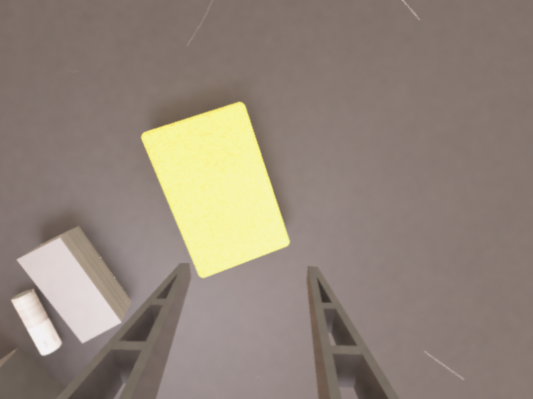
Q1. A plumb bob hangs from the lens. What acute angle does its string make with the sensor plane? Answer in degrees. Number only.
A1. 76

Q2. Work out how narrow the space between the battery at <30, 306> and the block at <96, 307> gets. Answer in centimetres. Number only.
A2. 2.1

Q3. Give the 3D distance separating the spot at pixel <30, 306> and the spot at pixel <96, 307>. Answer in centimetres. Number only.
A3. 5.5

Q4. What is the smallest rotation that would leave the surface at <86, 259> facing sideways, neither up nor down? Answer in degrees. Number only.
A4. 0

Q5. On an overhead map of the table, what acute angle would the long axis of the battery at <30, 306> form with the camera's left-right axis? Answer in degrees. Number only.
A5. 74

